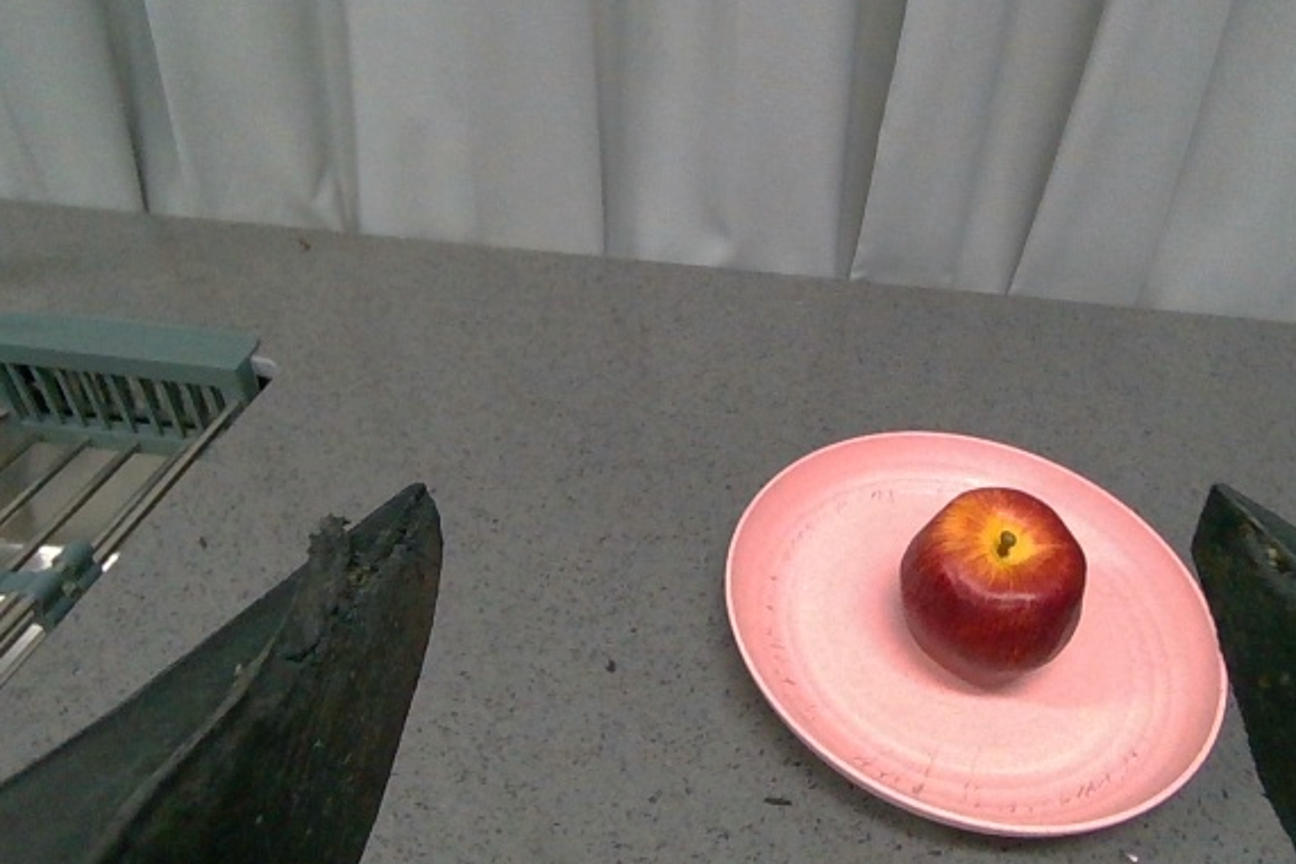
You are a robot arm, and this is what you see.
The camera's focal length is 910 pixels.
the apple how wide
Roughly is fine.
Looks like 8 cm.
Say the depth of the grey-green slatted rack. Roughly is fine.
Its depth is about 63 cm.
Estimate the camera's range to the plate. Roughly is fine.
38 cm, roughly.
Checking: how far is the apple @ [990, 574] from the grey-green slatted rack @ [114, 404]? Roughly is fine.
About 60 cm apart.
